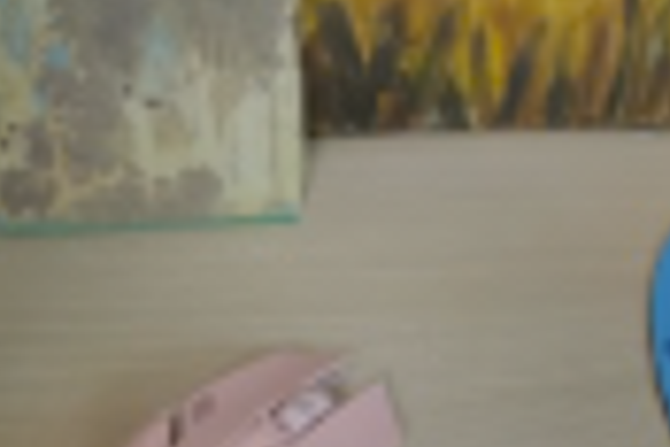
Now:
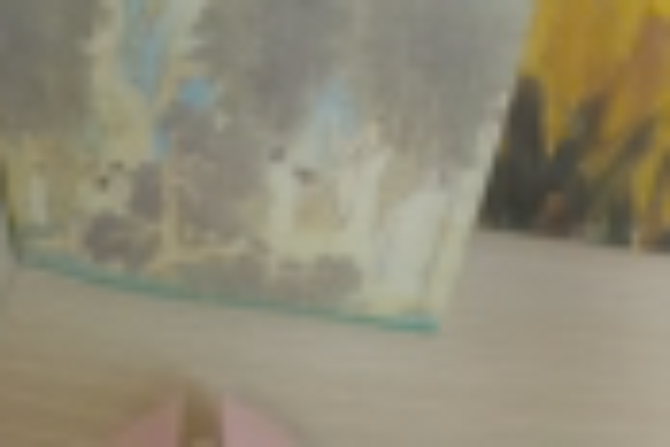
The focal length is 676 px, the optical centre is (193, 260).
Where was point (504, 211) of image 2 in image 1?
[346, 119]
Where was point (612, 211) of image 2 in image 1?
[439, 99]
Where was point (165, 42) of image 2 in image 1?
[29, 21]
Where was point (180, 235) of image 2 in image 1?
[71, 174]
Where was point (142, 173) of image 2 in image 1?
[32, 129]
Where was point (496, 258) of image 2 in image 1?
[350, 159]
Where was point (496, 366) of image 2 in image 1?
[355, 237]
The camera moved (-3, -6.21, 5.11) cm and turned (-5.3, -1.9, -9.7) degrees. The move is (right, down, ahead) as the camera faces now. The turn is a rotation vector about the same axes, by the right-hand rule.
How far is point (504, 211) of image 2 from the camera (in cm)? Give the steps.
Match in image 1: (346, 119)
Lens distortion: too large to triangulate
Estimated depth: about 25.1 cm
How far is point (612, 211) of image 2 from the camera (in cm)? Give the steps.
Match in image 1: (439, 99)
Lens distortion: too large to triangulate
Estimated depth: about 23.7 cm
